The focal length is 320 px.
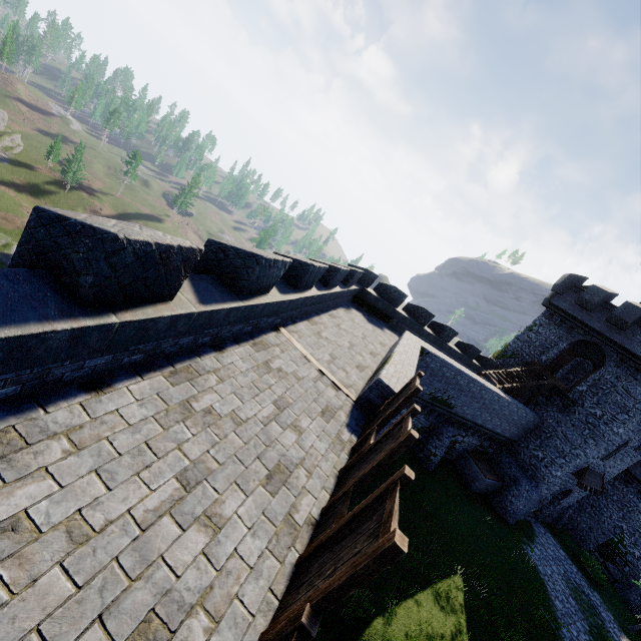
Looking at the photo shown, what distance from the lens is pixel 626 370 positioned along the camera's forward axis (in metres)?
22.3

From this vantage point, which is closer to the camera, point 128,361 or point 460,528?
point 128,361

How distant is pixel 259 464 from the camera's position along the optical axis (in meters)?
4.90

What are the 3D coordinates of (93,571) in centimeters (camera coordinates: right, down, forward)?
(-197, 218, 278)

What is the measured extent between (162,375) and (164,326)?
3.09ft

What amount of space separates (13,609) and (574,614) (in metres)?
28.5

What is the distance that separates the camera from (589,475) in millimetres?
24188

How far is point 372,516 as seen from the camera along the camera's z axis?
11.0 feet

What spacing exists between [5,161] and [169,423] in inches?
3205

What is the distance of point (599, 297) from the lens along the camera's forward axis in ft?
79.8

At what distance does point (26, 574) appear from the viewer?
2539 mm

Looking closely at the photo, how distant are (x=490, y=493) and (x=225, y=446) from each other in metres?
27.1

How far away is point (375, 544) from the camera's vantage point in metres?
2.70

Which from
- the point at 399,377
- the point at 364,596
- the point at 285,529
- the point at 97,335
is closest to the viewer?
the point at 97,335

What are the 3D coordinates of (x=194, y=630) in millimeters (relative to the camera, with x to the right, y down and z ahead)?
(-1147, 2830, 2926)

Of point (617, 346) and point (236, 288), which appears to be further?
point (617, 346)

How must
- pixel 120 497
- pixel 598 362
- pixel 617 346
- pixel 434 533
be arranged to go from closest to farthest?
pixel 120 497 < pixel 434 533 < pixel 617 346 < pixel 598 362

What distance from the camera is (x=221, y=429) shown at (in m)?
4.95

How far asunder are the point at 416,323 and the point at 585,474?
17528mm

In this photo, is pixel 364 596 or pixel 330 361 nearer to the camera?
pixel 330 361

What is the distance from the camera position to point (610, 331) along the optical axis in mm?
23438

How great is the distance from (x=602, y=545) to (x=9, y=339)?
44.2m

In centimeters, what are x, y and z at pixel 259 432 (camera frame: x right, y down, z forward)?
(-103, 189, 542)
